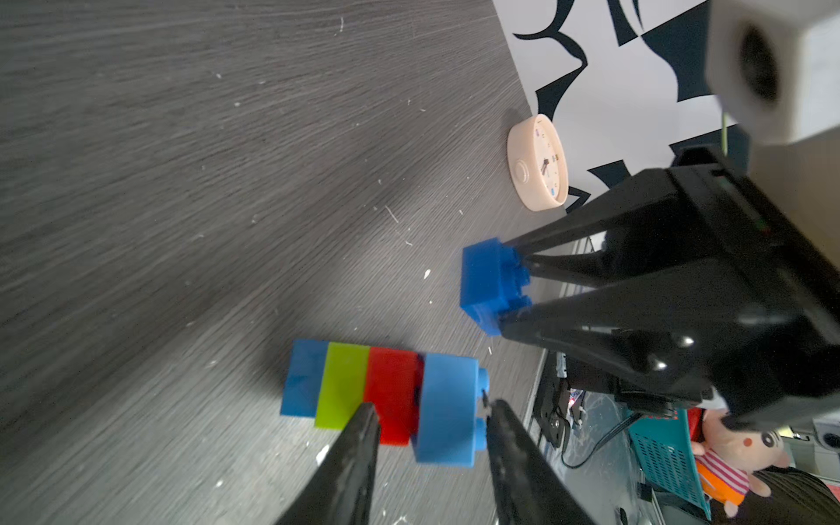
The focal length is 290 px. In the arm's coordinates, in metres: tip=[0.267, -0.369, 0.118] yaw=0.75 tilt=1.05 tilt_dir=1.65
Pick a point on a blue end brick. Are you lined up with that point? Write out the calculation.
Blue end brick: pixel (494, 276)
Spot straight below the gripper: (295, 388)
Error right in the picture ≈ 0.025 m
Error up in the picture ≈ 0.045 m
Picture right, in the arm's axes = (cos(yaw), sin(yaw)) = (cos(0.75), sin(0.75)) = (0.732, 0.682)
Picture up, in the arm's axes = (-sin(yaw), cos(yaw)) = (-0.682, 0.732)
Move = error right × picture right + error up × picture up = 0.025 × (0.732, 0.682) + 0.045 × (-0.682, 0.732) = (-0.012, 0.050) m
Target = tip + move = (0.267, -0.369) + (-0.012, 0.050) = (0.255, -0.319) m
Distance to move = √((-0.012)² + 0.050²) = 0.051 m
Lined up (within 0.02 m)? 0.051 ≥ 0.02, so no
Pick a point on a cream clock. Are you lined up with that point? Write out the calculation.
Cream clock: pixel (535, 148)
Spot straight below the gripper: (295, 388)
Error right in the picture ≈ 0.258 m
Error up in the picture ≈ 0.246 m
Picture right, in the arm's axes = (cos(yaw), sin(yaw)) = (cos(0.75), sin(0.75)) = (0.732, 0.682)
Picture up, in the arm's axes = (-sin(yaw), cos(yaw)) = (-0.682, 0.732)
Move = error right × picture right + error up × picture up = 0.258 × (0.732, 0.682) + 0.246 × (-0.682, 0.732) = (0.021, 0.356) m
Target = tip + move = (0.267, -0.369) + (0.021, 0.356) = (0.288, -0.013) m
Distance to move = √(0.021² + 0.356²) = 0.357 m
Lined up (within 0.02 m)? 0.357 ≥ 0.02, so no
